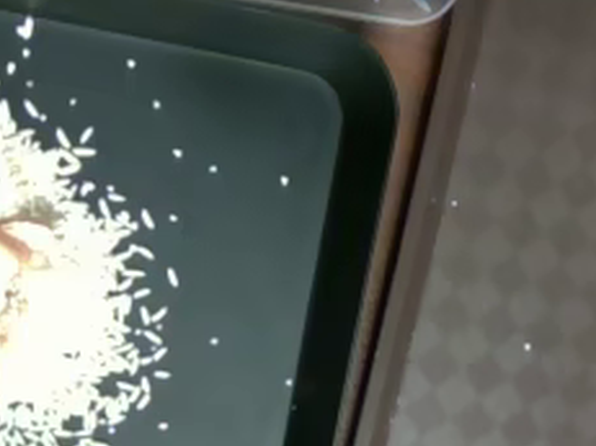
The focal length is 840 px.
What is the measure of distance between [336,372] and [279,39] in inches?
4.38

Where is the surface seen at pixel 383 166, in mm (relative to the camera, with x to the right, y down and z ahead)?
(28, -18, 274)

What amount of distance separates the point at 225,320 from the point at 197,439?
4.2 centimetres

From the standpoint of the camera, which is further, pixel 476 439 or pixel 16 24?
pixel 476 439

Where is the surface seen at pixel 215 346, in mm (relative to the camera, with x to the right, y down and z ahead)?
(-27, 42, 281)

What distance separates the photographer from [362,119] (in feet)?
0.91

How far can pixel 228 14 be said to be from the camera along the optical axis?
0.887 feet

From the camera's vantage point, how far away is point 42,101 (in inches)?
10.60

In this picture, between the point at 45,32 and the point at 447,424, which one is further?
the point at 447,424

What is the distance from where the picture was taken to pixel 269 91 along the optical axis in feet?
0.91

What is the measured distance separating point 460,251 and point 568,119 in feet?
0.19

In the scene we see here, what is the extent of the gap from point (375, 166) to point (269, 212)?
1.50 inches

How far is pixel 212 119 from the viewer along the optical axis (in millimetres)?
275

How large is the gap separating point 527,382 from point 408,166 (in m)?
0.09

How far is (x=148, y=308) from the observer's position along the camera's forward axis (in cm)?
27.7

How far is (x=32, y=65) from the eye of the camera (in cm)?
26.8

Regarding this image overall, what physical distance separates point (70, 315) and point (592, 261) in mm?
179

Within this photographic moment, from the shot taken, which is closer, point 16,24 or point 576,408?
point 16,24

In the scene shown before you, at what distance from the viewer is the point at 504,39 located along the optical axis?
11.16 inches

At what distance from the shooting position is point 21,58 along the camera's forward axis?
26.8cm

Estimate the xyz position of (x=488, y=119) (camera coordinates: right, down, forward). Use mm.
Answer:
(65, -35, 285)
